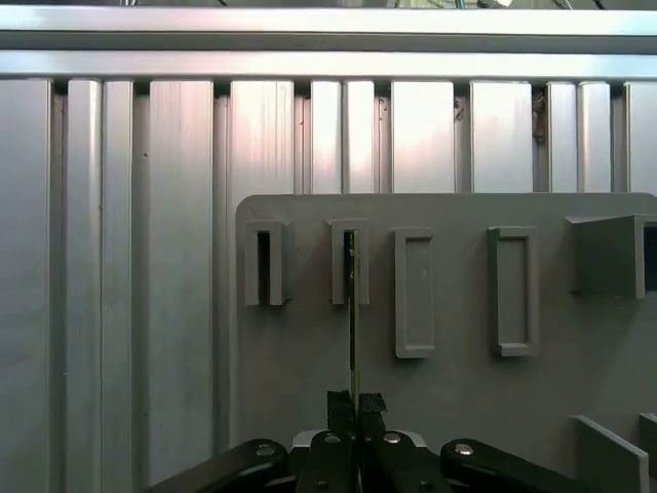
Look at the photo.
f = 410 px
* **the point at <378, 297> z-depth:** 19.1 cm
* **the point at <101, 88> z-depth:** 20.0 cm
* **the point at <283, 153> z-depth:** 20.0 cm
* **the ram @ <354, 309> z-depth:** 16.2 cm
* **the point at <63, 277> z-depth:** 19.8 cm
